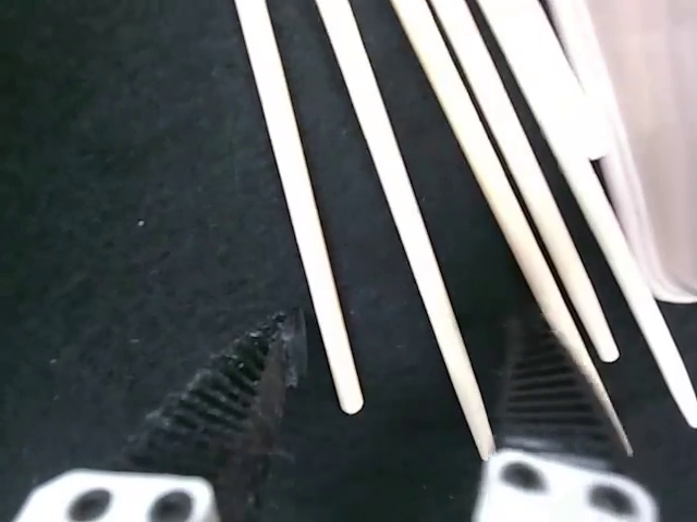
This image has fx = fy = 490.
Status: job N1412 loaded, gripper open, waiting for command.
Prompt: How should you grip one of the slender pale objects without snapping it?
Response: Gently, around its middle

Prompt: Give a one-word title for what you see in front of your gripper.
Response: Sticks

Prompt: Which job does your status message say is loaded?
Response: Job N1412

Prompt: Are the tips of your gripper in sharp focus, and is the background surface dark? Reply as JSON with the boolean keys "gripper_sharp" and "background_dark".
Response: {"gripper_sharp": false, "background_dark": true}

Prompt: So how far away from us is the point at pixel (653, 132) in this picture?
Response: 11.1 cm.

